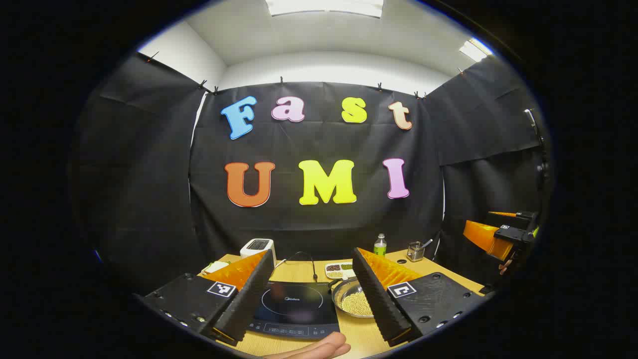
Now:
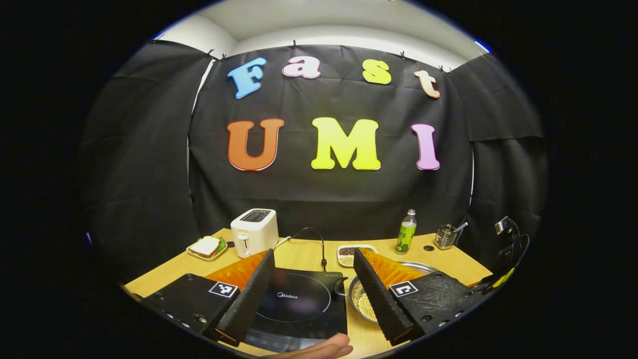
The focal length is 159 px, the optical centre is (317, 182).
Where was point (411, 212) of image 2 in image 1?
[381, 236]
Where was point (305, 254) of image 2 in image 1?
[299, 272]
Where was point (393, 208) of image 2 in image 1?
[370, 232]
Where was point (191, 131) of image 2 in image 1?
[191, 167]
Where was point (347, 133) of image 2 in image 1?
[327, 174]
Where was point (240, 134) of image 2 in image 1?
[237, 175]
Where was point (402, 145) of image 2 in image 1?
[375, 179]
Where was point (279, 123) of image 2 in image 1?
[271, 166]
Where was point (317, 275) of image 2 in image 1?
[310, 284]
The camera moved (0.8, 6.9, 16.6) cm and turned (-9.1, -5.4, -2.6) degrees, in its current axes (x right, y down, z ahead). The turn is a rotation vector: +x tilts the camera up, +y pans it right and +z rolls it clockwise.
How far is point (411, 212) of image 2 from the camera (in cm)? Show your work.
Same point in image 1: (381, 236)
Lens distortion: too large to triangulate
Depth ≈ 48.6 cm
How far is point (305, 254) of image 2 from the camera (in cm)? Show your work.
Same point in image 1: (299, 272)
Lens distortion: too large to triangulate
Depth ≈ 55.2 cm
